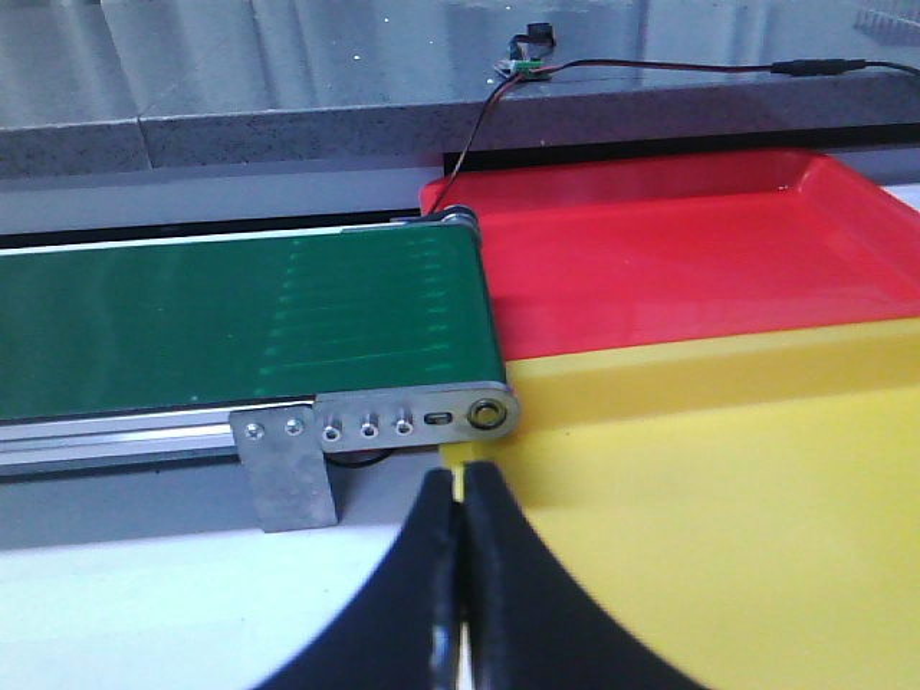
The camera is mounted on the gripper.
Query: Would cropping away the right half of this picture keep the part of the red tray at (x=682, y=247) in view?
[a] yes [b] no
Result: [b] no
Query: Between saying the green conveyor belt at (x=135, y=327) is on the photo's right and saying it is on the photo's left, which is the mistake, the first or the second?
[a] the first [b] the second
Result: [a] the first
